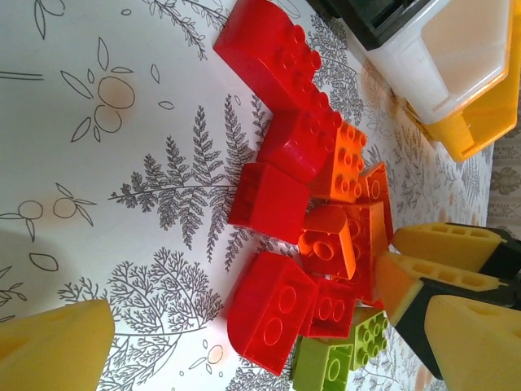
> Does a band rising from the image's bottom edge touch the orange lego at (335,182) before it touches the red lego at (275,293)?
no
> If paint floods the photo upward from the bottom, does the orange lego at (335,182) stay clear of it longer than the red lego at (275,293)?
yes
